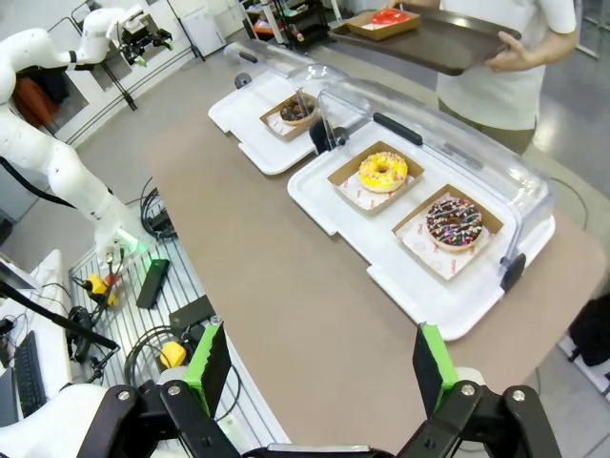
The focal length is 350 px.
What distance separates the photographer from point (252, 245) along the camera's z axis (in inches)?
26.64

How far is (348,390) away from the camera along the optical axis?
1.533ft

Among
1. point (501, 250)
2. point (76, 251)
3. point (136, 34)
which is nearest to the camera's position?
point (501, 250)

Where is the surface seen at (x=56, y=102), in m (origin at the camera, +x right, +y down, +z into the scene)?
(-2.919, -1.562, 3.079)

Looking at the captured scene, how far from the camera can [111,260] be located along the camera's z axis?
0.945 metres

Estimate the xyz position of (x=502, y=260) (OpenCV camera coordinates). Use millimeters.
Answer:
(279, 35, 434)

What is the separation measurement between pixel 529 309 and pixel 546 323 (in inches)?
1.45

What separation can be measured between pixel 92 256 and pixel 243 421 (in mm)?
828

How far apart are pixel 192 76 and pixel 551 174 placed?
11.470ft

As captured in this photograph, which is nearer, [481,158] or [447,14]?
[481,158]

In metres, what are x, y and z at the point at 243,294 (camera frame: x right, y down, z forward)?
(-0.114, 0.107, 0.620)

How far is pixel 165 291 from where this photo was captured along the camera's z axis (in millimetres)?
881

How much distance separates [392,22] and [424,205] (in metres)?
0.410

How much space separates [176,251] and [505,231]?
0.831 meters

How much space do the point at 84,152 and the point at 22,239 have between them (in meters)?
1.246

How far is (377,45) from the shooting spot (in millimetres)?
632

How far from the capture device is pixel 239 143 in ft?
2.910

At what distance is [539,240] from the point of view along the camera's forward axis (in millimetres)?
467

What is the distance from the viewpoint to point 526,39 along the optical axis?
539mm

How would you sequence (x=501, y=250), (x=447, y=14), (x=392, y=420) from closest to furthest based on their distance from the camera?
(x=392, y=420) → (x=501, y=250) → (x=447, y=14)

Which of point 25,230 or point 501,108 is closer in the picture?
point 501,108

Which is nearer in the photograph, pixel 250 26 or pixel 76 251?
pixel 76 251

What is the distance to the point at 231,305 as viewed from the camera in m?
0.615
